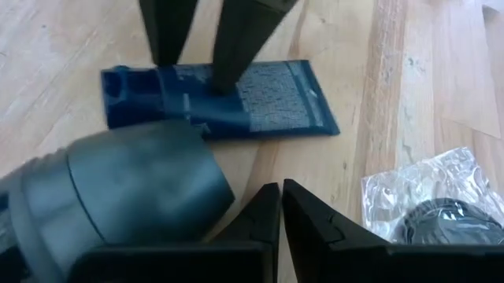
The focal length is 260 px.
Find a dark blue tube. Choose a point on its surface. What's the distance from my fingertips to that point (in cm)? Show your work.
Where the fingertips would meet: pixel (277, 188), depth ≈ 11.0 cm
Dark blue tube: pixel (273, 107), depth ≈ 11.8 cm
Ahead = object depth - fingertip depth = 11.8 - 11.0 = 0.8 cm
Right of the fingertips ≈ -0.1 cm
Down from the fingertips ≈ -3.6 cm
Straight-line distance = √(ahead² + right² + down²) = √(0.8² + (-0.1)² + (-3.6)²) = 3.7 cm
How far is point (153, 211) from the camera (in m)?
0.066
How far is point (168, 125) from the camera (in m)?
0.080
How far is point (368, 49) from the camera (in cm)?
15.8
